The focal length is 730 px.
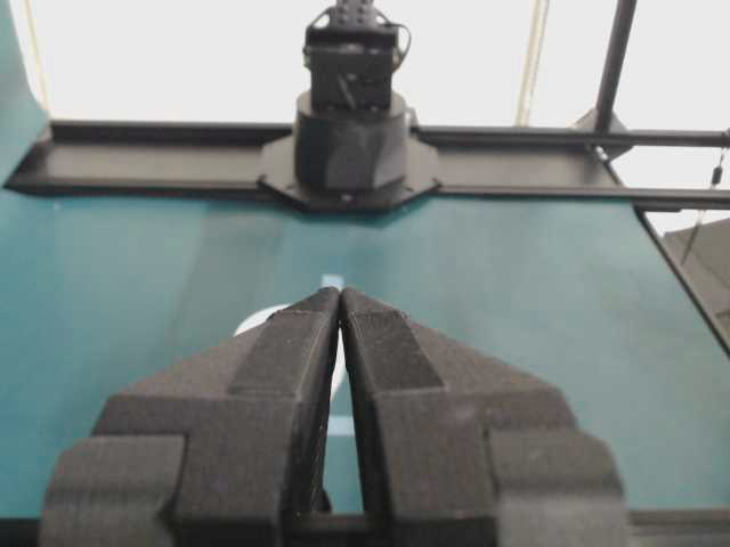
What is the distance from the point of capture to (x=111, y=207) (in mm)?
773

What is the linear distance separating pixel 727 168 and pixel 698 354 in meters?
0.574

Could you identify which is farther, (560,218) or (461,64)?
(461,64)

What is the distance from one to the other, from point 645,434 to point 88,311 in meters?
0.446

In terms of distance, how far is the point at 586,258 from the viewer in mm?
690

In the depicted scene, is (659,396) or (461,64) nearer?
(659,396)

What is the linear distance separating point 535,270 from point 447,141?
314 mm

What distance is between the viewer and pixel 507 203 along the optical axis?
2.581 ft

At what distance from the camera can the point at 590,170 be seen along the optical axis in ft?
2.824

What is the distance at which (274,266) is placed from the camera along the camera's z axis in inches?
26.56

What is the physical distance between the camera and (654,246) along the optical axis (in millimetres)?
709

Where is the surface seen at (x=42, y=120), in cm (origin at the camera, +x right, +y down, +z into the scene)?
(-39.9, -19.2, 93.3)

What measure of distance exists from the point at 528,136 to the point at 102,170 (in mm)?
524

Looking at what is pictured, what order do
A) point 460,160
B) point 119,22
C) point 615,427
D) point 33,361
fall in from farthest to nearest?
point 119,22, point 460,160, point 33,361, point 615,427

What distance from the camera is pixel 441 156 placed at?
891mm

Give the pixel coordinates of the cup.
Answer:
(252, 321)

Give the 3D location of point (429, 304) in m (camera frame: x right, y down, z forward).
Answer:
(0.066, 0.031, 0.624)

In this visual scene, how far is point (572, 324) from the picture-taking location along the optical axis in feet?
1.972
